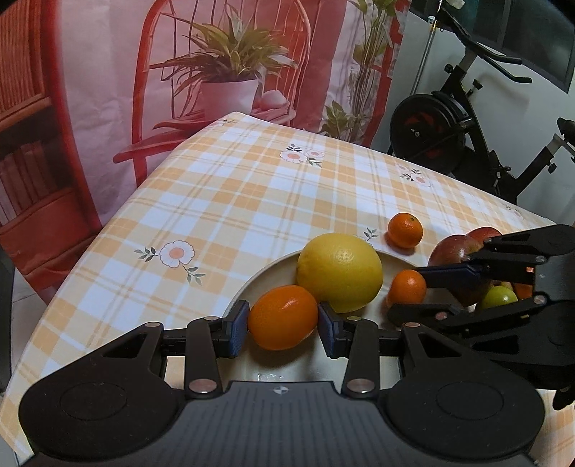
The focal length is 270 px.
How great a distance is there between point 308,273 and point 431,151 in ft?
4.568

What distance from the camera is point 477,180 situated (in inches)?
40.44

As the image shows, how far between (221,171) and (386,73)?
2.767 feet

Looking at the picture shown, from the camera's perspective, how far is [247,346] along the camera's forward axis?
158mm

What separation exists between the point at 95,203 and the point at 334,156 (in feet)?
1.385

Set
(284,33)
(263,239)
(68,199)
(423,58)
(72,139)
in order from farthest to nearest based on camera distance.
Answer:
(423,58)
(284,33)
(68,199)
(72,139)
(263,239)

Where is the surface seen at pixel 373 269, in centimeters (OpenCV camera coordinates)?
(6.2, 1.8, 17.1)

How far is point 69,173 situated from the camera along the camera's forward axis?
0.329m

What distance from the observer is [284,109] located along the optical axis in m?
0.611

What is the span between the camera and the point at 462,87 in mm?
913

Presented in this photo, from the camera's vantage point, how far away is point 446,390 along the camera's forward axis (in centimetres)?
5.0

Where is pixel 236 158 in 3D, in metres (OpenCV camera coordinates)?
(-0.060, -0.113, 0.342)

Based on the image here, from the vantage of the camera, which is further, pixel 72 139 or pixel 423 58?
pixel 423 58

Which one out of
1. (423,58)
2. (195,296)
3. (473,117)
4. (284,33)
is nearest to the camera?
(195,296)

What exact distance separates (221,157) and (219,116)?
0.217 metres

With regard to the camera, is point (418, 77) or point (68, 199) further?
point (418, 77)

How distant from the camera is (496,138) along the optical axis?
1.036m

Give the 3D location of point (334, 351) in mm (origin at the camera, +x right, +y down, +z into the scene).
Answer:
(22, 45, 103)

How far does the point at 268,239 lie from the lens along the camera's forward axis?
9.53 inches

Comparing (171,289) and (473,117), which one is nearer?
(171,289)

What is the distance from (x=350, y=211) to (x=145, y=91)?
38.1 cm

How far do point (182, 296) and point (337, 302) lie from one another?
11.1 centimetres

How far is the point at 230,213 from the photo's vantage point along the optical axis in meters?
0.259
